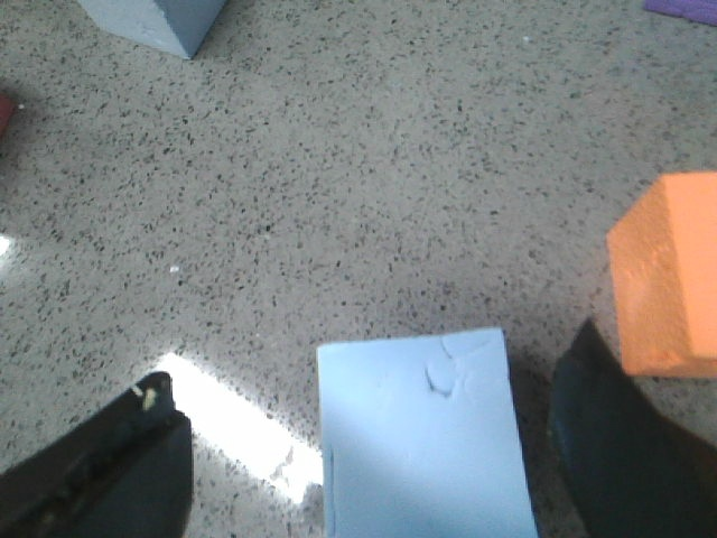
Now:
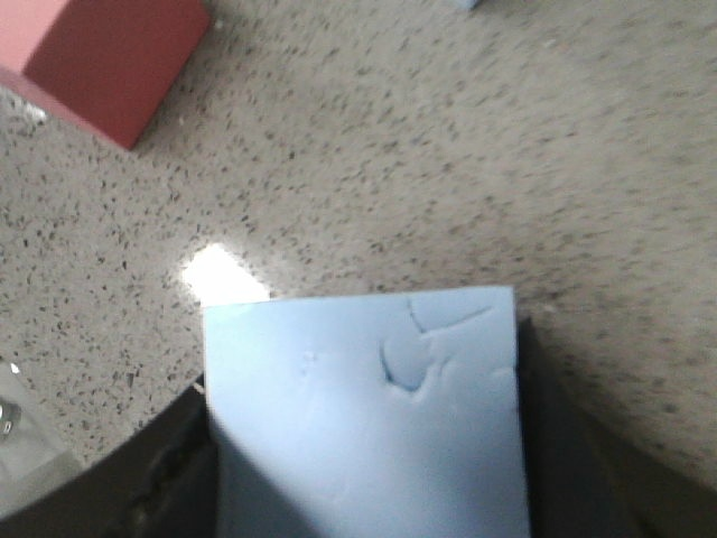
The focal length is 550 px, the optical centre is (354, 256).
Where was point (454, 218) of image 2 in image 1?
[198, 194]
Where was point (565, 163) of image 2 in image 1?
[266, 142]
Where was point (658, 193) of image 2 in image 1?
[326, 146]
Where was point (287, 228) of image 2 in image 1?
[84, 230]
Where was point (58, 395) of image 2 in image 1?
out of view
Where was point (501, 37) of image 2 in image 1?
[214, 72]
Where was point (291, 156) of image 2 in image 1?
[81, 181]
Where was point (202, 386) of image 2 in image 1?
on the gripper
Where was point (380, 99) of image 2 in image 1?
[138, 129]
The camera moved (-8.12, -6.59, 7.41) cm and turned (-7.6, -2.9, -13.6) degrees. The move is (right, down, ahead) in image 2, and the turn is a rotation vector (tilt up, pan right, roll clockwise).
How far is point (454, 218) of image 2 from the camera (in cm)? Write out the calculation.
Same point in image 1: (198, 194)
Lens distortion: small
With the camera's turn undone = (198, 194) rotated by (7.6, 2.9, 13.6) degrees = (251, 88)
Parallax in x = 251 - 454 = -203 px
Pixels from centre = 251 - 354 = -103 px
Depth = (focal length × move right - pixels from centre × move ahead) / parallax = (550 × (-8.12) - (-103) × 7.41) / (-203) = (-4466 - (-763.23)) / (-203) = -3702.77 / (-203) = 18.2 cm
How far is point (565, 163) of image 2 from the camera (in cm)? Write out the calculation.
Same point in image 1: (266, 142)
Lens distortion: small
With the camera's turn undone = (266, 142) rotated by (7.6, 2.9, 13.6) degrees = (330, 50)
Parallax in x = 330 - 565 = -235 px
Pixels from centre = 330 - 354 = -24 px
Depth = (focal length × move right - pixels from centre × move ahead) / parallax = (550 × (-8.12) - (-24) × 7.41) / (-235) = (-4466 - (-177.84)) / (-235) = -4288.16 / (-235) = 18.2 cm
